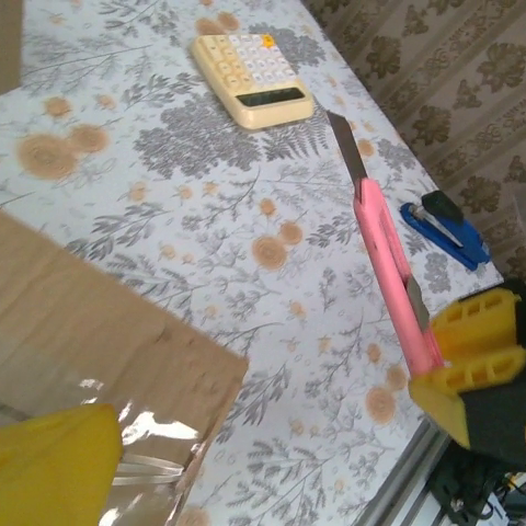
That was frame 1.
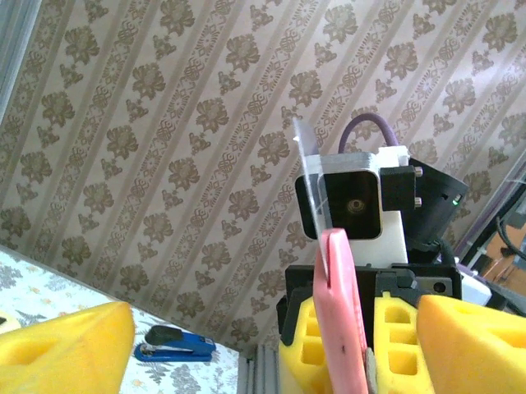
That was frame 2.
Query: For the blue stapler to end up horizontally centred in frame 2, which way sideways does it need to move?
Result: right
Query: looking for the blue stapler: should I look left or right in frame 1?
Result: right
